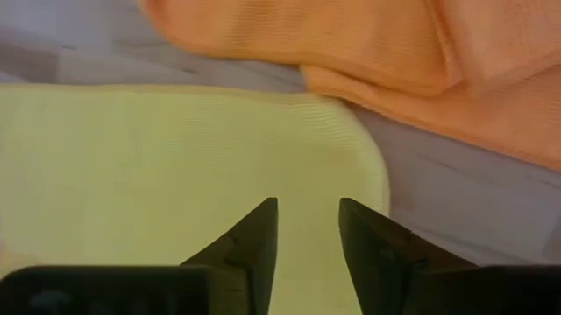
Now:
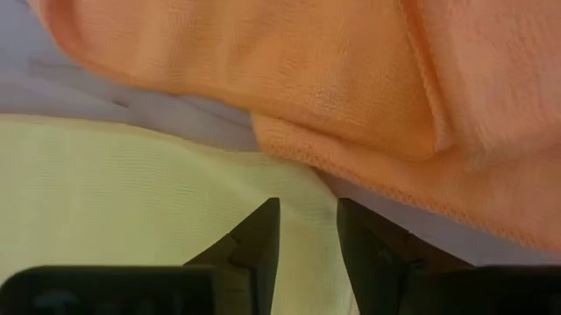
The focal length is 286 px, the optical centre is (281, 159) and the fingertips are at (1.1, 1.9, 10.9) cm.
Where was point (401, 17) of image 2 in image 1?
out of view
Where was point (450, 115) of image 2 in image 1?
[459, 58]
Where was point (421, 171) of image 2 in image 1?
[436, 103]
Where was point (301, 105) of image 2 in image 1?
[342, 57]
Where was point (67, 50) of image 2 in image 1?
[157, 26]
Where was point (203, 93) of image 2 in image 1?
[261, 56]
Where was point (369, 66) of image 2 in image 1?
[395, 25]
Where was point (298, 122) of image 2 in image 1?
[339, 70]
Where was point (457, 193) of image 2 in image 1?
[466, 120]
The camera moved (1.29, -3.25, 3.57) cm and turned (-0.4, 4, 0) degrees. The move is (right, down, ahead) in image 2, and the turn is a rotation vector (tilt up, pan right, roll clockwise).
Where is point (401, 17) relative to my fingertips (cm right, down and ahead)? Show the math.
Match in image 1: out of view, so can't triangulate
Estimated depth ≈ 10.0 cm
Right of the camera = (x − centre x) × depth ÷ focal length = (401 − 281) × 10.0 ÷ 286 = 4.2 cm
Down from the camera = (y − centre y) × depth ÷ focal length = (17 − 159) × 10.0 ÷ 286 = -5.0 cm
Offset = (right, down, depth) − fingertips = (4.2, -5.0, 10.0) − (1.1, 1.9, 10.9) = (3.1, -6.9, -0.9) cm
Would closing now pinch that exact spot? no
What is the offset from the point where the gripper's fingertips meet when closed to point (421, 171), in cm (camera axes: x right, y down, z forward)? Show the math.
Match in image 1: (436, 103)
Lens distortion: small
Corrected for the turn = (436, 103) rotated by (0.4, -4, 0) degrees = (411, 103)
Disparity in y = 103 − 171 = -68 px
Pixels from centre = 103 − 159 = -56 px
Depth = (focal length × move down − pixels from centre × move ahead) ÷ disparity = (286 × (-3.25) − (-56) × 3.57) ÷ (-68) = (-929.5 − (-199.92)) ÷ (-68) = -729.58 ÷ (-68) = 10.7 cm
Right of the camera = (x − centre x) × depth ÷ focal length = (421 − 281) × 10.7 ÷ 286 = 5.2 cm
Down from the camera = (y − centre y) × depth ÷ focal length = (171 − 159) × 10.7 ÷ 286 = 0.4 cm
Offset = (right, down, depth) − fingertips = (5.2, 0.4, 10.7) − (1.1, 1.9, 10.9) = (4.1, -1.5, -0.2) cm
Would closing now pinch that exact spot? maybe
